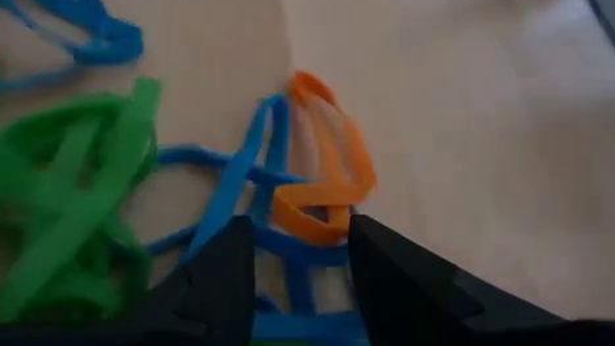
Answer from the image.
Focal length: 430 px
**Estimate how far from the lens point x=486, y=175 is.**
About 174 mm

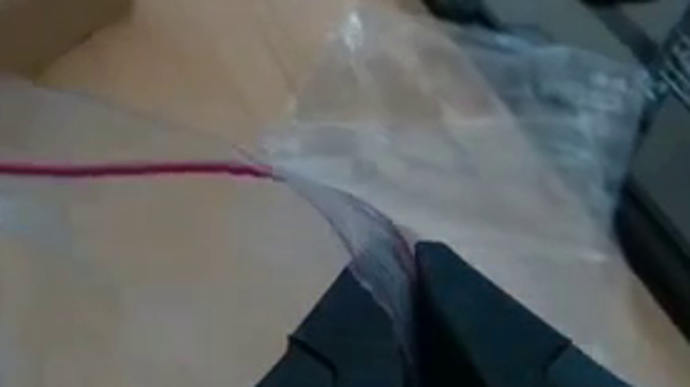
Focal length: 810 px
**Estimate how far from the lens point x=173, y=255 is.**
About 335 mm

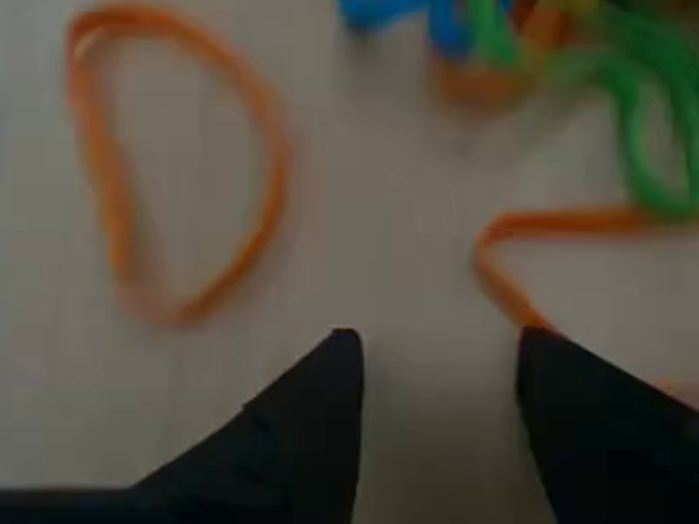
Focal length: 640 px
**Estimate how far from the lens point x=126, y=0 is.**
About 142 mm

